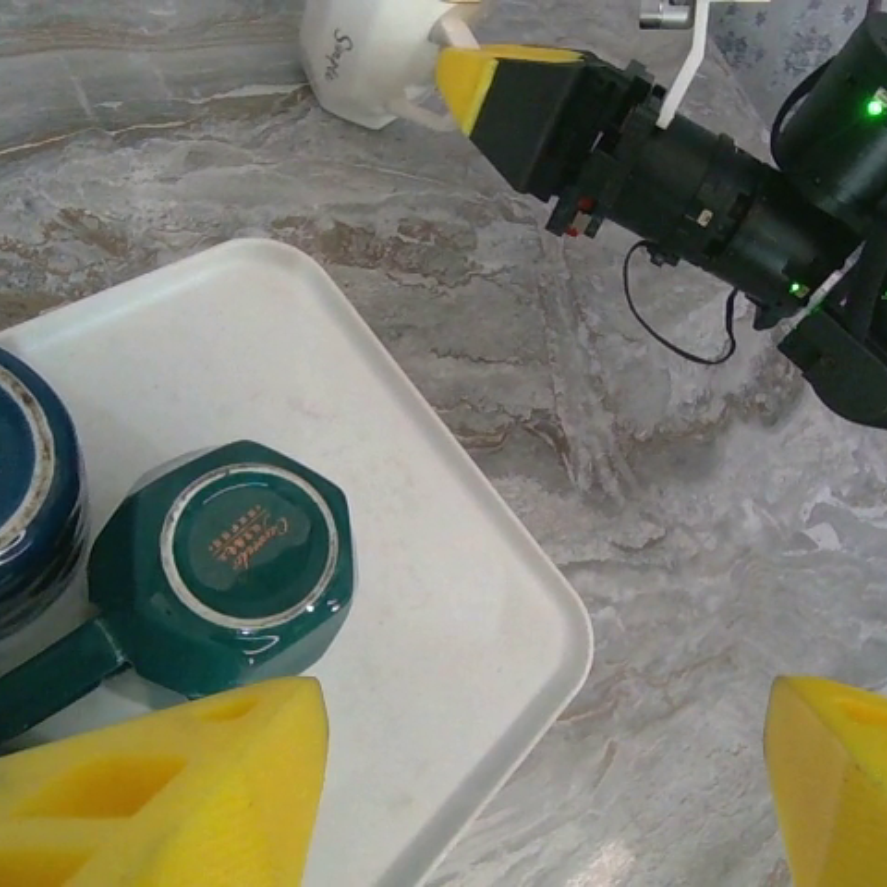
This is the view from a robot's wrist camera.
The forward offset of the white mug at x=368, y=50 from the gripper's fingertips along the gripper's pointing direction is 32.8 cm.
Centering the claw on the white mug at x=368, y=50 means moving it 8.6 cm left and 9.4 cm up.
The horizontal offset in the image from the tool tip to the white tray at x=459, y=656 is 3.9 cm left.
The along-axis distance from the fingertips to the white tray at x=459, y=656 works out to 19.2 cm.
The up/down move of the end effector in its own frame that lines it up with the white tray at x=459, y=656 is 16.2 cm down.
